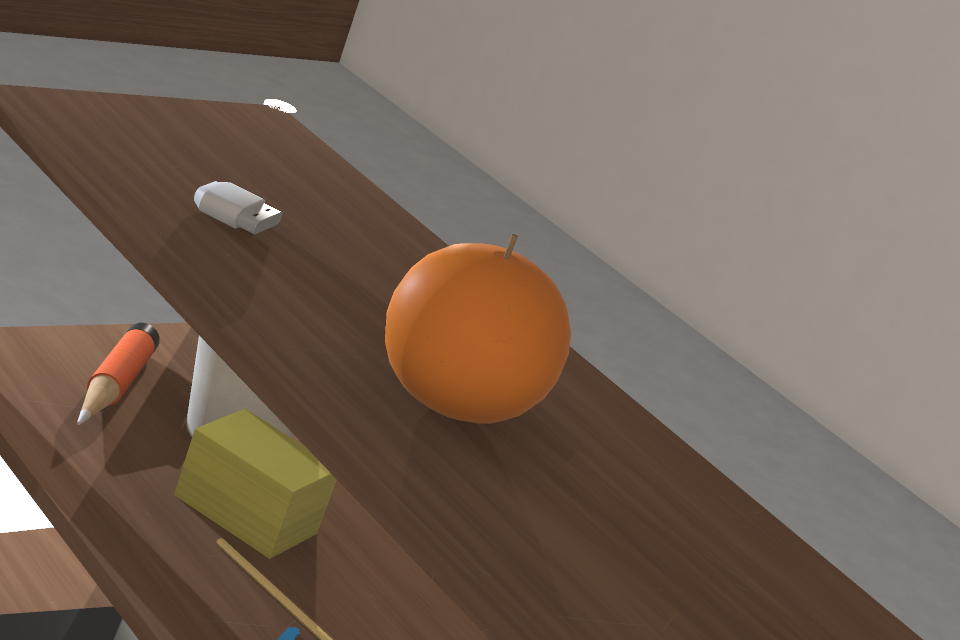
For this image, is the camera closer to point column 38, row 289 or not, when compared with the marker at pixel column 119, row 369? Write 1 for yes and 0 for no.
Answer: 0
Please report the distance between the lens and the plug at pixel column 236, row 207. Answer in metres.
Answer: ~0.812 m
From this vantage point, how far off is the block at pixel column 255, row 482? Answer in metres.
Answer: ~0.839 m
